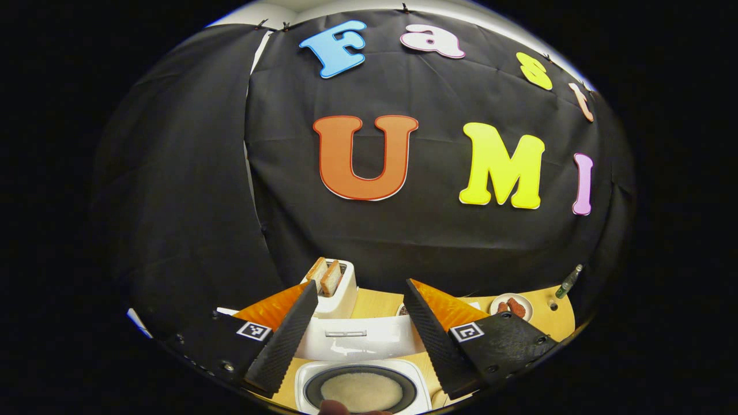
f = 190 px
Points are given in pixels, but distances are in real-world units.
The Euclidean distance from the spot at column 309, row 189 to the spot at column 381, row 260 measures 36 cm.
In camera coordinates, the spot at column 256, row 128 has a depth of 49 cm.
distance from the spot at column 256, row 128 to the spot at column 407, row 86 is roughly 52 cm
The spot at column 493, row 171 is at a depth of 46 cm.
